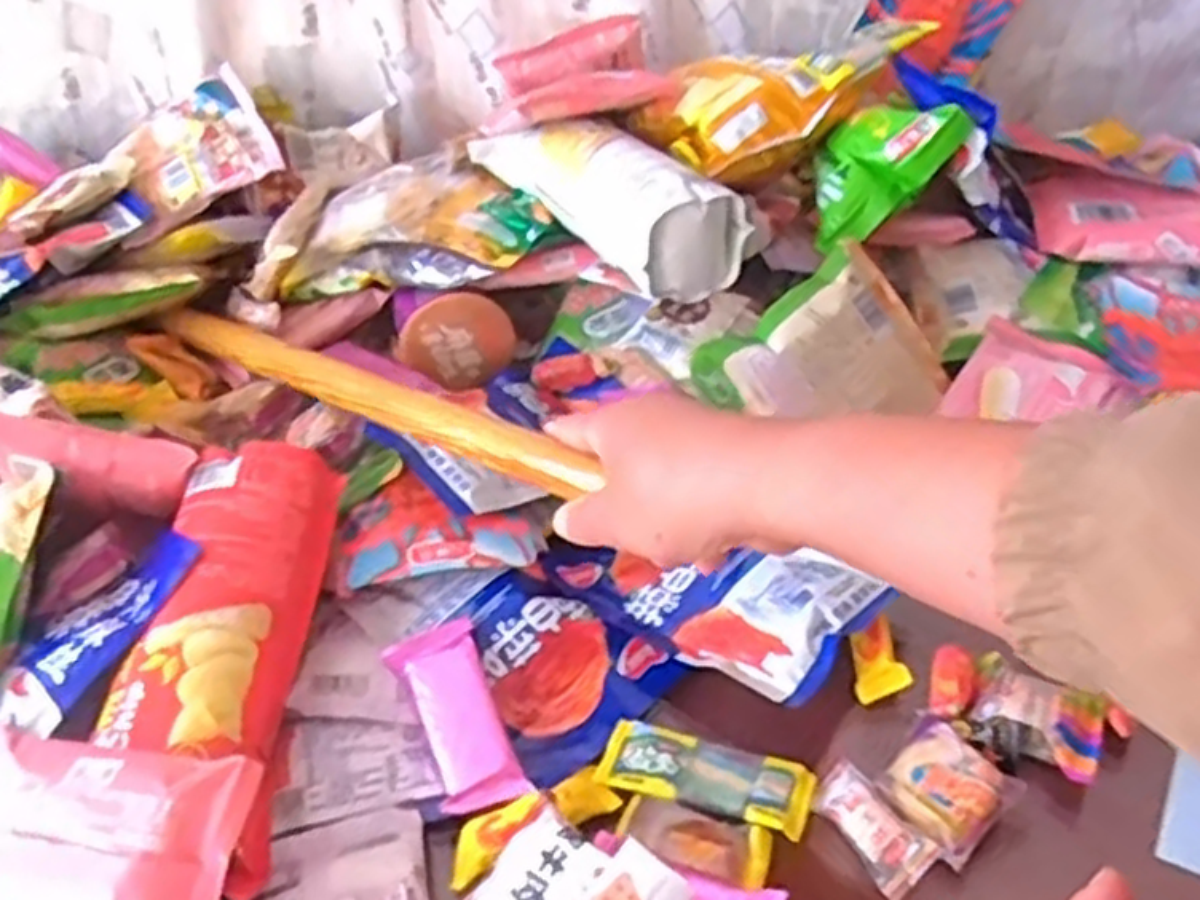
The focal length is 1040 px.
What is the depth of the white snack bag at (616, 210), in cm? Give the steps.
Opposite edges: (523, 130), (729, 288)
Physical size ≈ 16.5 cm
Size in the image = √((729 - 523)² + (288 - 130)²) = 260 px
Distance = focal length · physical size / size in the image = 1040 · 16.5 / 260 = 66.0 cm
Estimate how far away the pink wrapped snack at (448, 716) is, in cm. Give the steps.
Opposite edges: (423, 632), (490, 806)
Physical size ≈ 9.0 cm
Size in the image = √((490 - 423)² + (806 - 632)²) = 186 px
Distance = focal length · physical size / size in the image = 1040 · 9.0 / 186 = 50.3 cm
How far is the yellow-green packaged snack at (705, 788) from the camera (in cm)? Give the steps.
Opposite edges: (606, 745), (811, 807)
Physical size ≈ 9.9 cm
Size in the image = √((811 - 606)² + (807 - 745)²) = 214 px
Distance = focal length · physical size / size in the image = 1040 · 9.9 / 214 = 48.1 cm
